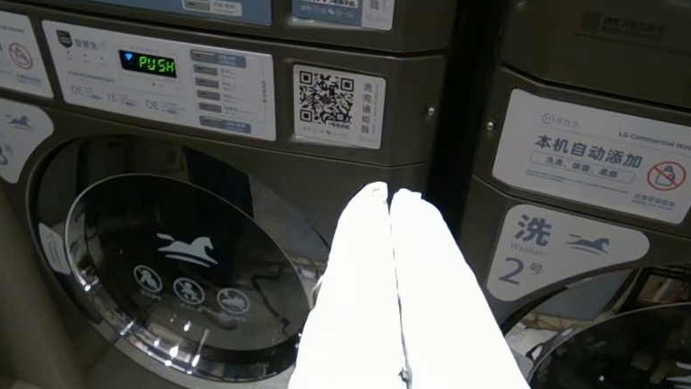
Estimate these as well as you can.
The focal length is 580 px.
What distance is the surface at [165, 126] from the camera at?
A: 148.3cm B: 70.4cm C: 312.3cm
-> B
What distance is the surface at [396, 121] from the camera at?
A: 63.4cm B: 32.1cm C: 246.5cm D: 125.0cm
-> A
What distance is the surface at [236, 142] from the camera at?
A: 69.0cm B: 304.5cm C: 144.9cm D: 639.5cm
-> A
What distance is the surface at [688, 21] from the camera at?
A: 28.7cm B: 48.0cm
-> B
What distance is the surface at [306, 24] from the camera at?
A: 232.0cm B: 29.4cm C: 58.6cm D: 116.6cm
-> C
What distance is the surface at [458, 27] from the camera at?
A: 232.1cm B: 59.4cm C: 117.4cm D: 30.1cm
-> B
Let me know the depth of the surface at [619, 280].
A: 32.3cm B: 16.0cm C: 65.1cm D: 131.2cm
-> C
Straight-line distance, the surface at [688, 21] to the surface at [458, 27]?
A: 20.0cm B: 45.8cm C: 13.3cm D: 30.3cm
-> A
